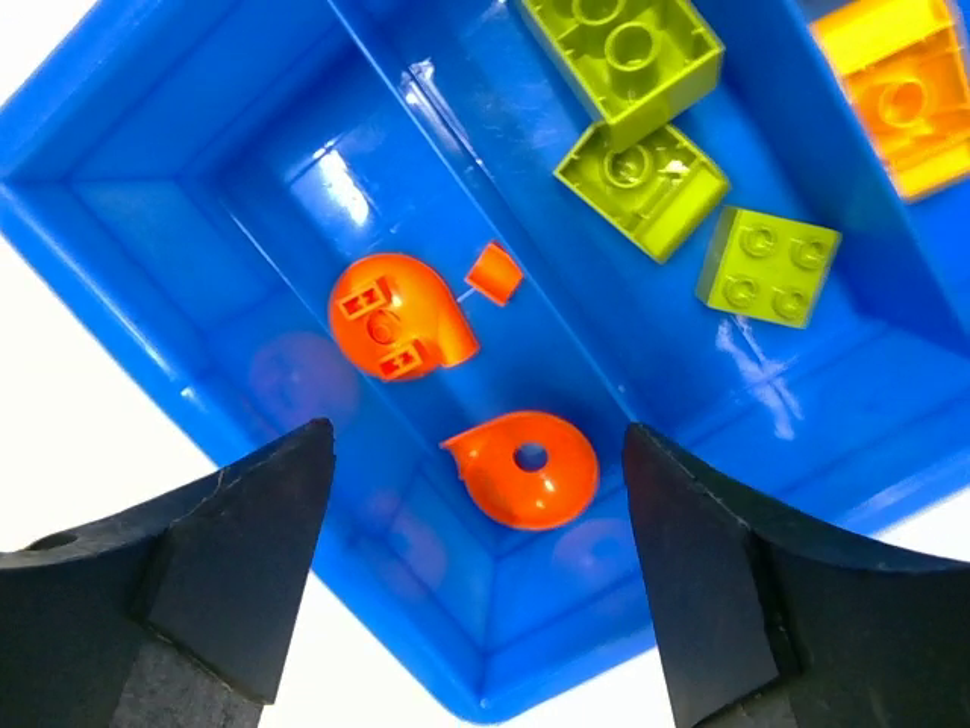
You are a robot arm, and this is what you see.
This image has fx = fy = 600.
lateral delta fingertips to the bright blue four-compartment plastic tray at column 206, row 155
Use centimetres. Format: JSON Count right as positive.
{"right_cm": -9.0}

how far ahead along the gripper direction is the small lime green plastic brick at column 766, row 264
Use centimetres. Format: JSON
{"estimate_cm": 6.1}

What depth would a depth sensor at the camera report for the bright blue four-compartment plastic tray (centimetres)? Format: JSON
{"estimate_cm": 19.1}

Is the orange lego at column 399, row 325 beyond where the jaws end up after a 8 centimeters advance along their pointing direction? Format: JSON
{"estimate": false}

